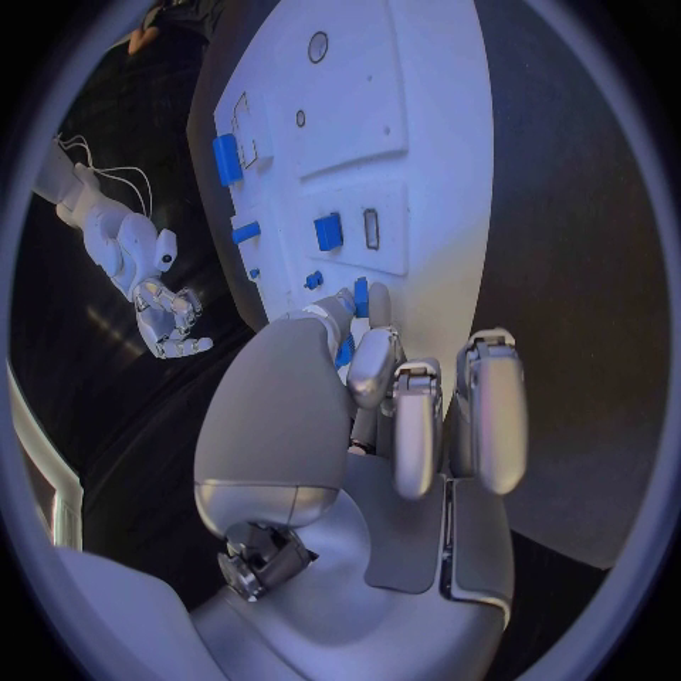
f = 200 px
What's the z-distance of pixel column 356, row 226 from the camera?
Somewhere near 148 millimeters.
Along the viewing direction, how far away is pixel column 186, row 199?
729 millimeters or so.
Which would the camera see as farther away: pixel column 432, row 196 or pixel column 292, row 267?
The more distant is pixel column 292, row 267.
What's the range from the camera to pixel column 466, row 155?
Pixel column 466, row 155 sits about 74 millimeters away.
